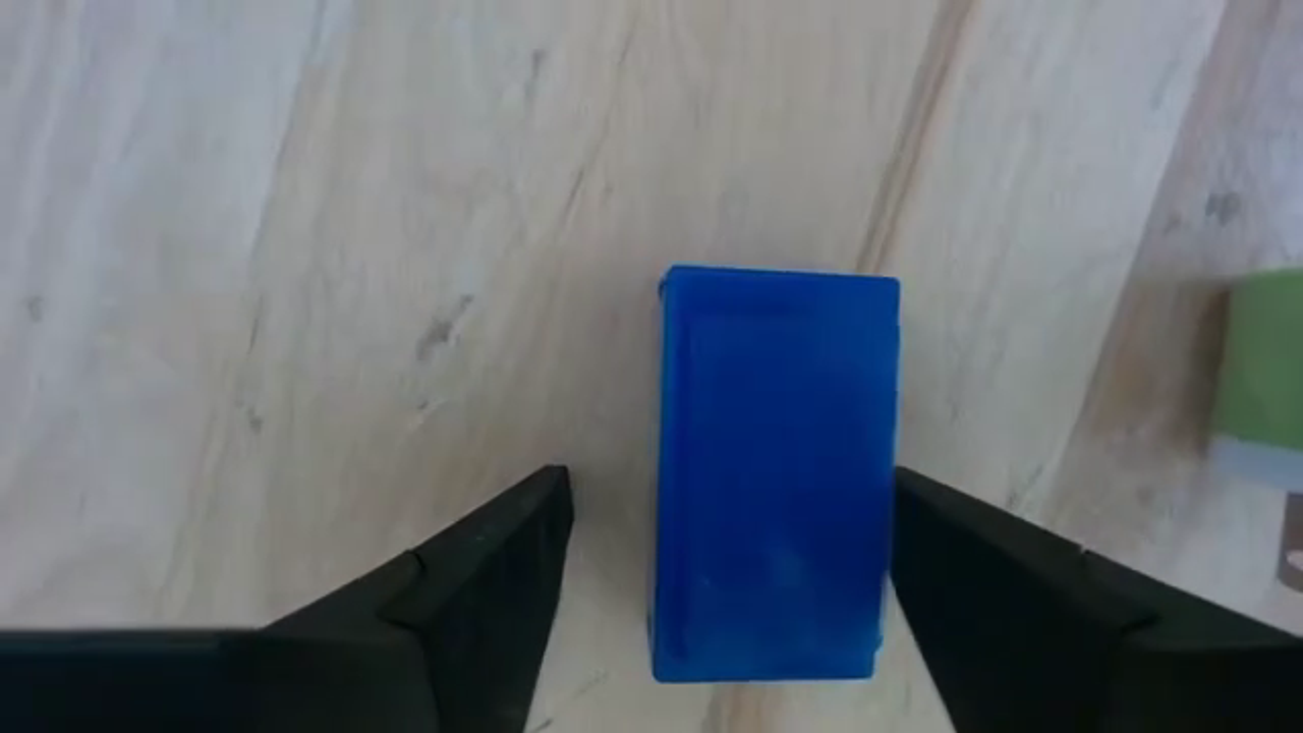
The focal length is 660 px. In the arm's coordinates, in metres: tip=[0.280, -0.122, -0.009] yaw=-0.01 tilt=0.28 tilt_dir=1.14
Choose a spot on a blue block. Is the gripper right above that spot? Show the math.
Blue block: pixel (776, 473)
Going straight down, the gripper lands at: (717, 487)
Error right in the picture ≈ 0.004 m
Error up in the picture ≈ 0.007 m
Picture right, in the arm's axes = (cos(yaw), sin(yaw)) = (cos(-0.01), sin(-0.01)) = (1.000, -0.010)
Picture up, in the arm's axes = (-sin(yaw), cos(yaw)) = (0.010, 1.000)
Move = error right × picture right + error up × picture up = 0.004 × (1.000, -0.010) + 0.007 × (0.010, 1.000) = (0.004, 0.007) m
Target = tip + move = (0.280, -0.122) + (0.004, 0.007) = (0.284, -0.115) m
Length of the move = √(0.004² + 0.007²) = 0.008 m
Lined up (within 0.02 m)? 0.008 < 0.02, so yes
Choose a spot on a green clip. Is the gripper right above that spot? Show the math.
Green clip: pixel (1269, 377)
Going straight down, the gripper lands at: (717, 487)
Error right in the picture ≈ 0.087 m
Error up in the picture ≈ 0.019 m
Picture right, in the arm's axes = (cos(yaw), sin(yaw)) = (cos(-0.01), sin(-0.01)) = (1.000, -0.010)
Picture up, in the arm's axes = (-sin(yaw), cos(yaw)) = (0.010, 1.000)
Move = error right × picture right + error up × picture up = 0.087 × (1.000, -0.010) + 0.019 × (0.010, 1.000) = (0.087, 0.018) m
Target = tip + move = (0.280, -0.122) + (0.087, 0.018) = (0.367, -0.104) m
Length of the move = √(0.087² + 0.018²) = 0.089 m
Lined up (within 0.02 m)? 0.089 ≥ 0.02, so no
